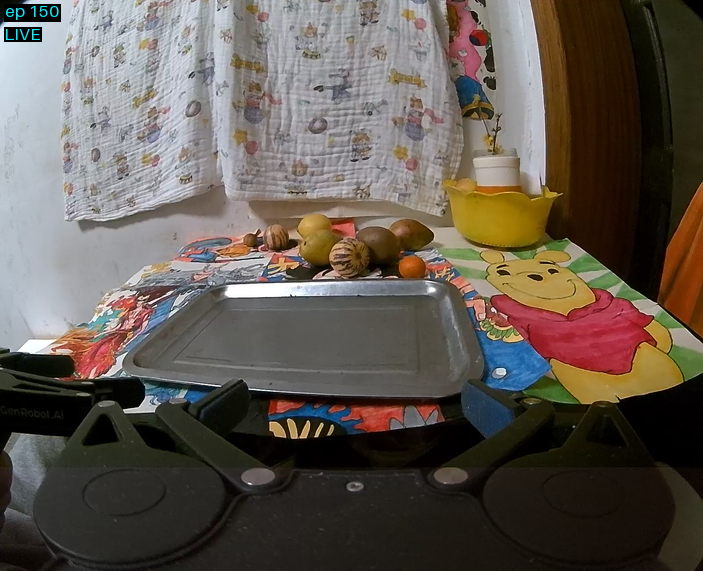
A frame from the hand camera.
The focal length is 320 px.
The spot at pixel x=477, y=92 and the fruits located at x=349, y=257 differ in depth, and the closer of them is the fruits located at x=349, y=257.
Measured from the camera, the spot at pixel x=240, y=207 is 644 millimetres away.
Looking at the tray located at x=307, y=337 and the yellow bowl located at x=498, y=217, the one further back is the yellow bowl.
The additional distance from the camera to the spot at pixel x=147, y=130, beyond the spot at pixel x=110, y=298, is 156 millimetres.
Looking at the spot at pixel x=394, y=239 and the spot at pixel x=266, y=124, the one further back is the spot at pixel x=266, y=124.
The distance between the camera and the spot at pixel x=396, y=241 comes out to 457 millimetres.
